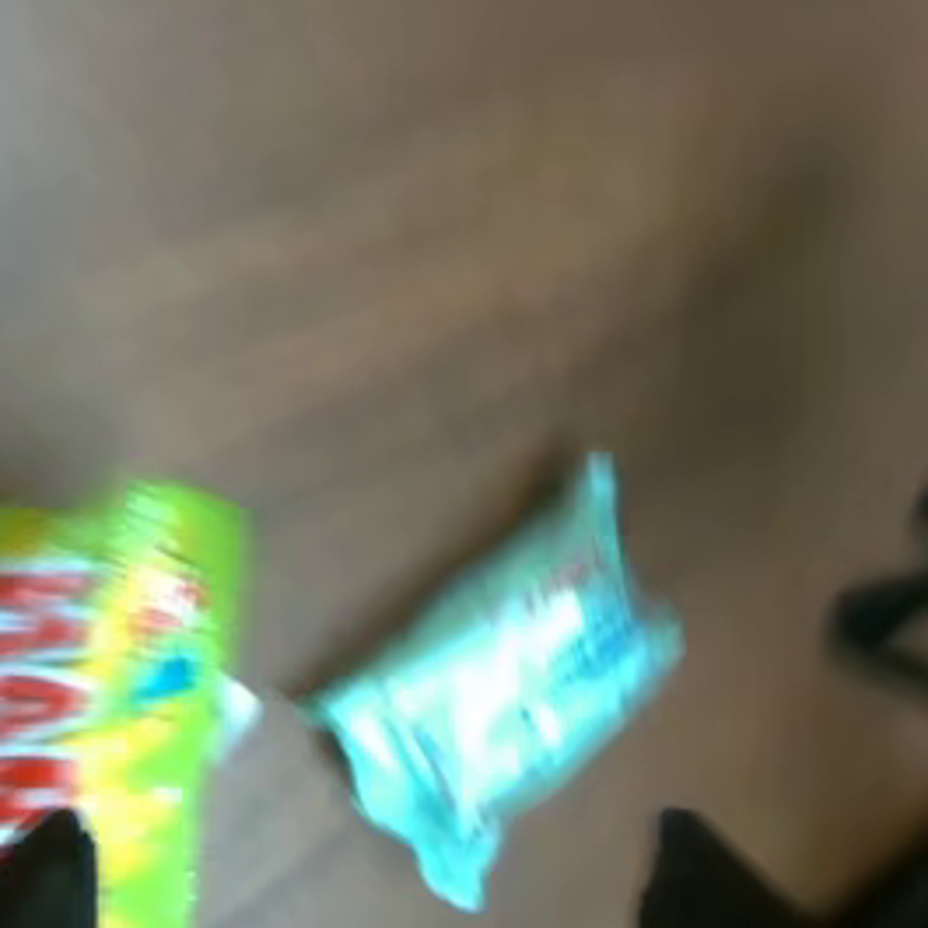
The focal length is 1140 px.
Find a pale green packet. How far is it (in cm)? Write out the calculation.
Location: (502, 691)
Edges: (376, 821), (636, 592)
Apparent size = sqrt((636 - 376)^2 + (821 - 592)^2) = 346 px
Physical size: about 10.7 cm
Depth = focal length * physical size / apparent size = 1140 * 10.7 / 346 = 35.3 cm
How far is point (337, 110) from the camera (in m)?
0.311
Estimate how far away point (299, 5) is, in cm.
30.0
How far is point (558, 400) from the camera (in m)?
0.368
